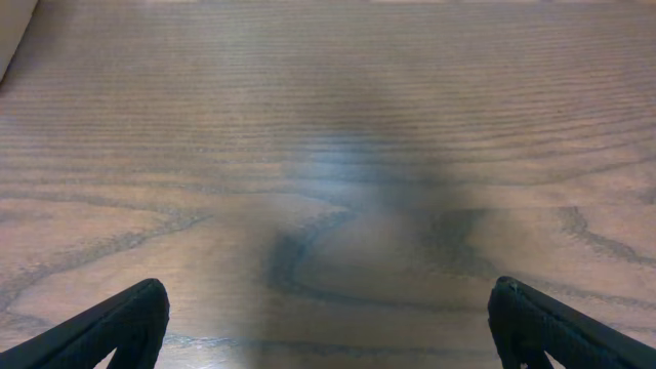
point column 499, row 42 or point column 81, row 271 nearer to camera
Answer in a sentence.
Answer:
When point column 499, row 42 and point column 81, row 271 are compared by distance to the camera, the closer is point column 81, row 271.
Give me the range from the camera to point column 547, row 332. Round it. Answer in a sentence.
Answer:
The distance from the camera to point column 547, row 332 is 0.07m.
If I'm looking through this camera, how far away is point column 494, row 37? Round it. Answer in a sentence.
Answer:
Point column 494, row 37 sits 0.25m from the camera.
